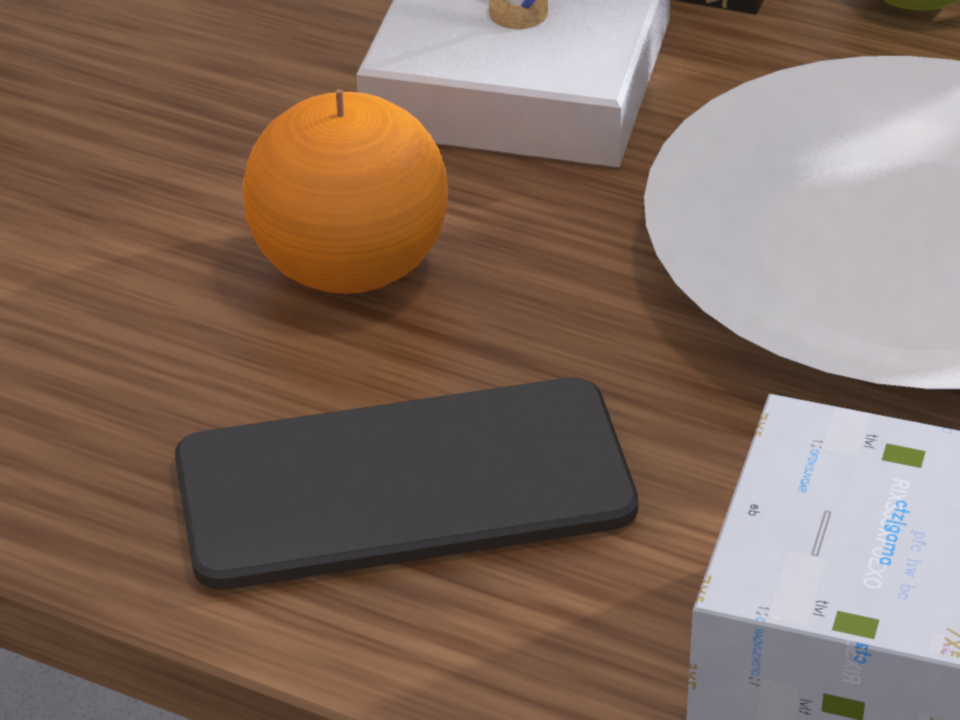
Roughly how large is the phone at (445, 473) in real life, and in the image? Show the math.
Real size ≈ 14.5 cm
Edge pixels: (184, 514), (620, 447)
Size in the image = √((620 − 184)² + (514 − 447)²) = 441 px
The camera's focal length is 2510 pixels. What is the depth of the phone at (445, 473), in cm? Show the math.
Distance from the camera = focal length × real size ÷ size in the image = 2510 × 14.5 ÷ 441 = 82.5 cm
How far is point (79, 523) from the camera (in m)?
0.819
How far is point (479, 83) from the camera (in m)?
0.952
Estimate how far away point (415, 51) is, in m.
0.969
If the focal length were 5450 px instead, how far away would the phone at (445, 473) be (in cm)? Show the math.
Distance from the camera = focal length × real size ÷ size in the image = 5450 × 14.5 ÷ 441 = 179.2 cm
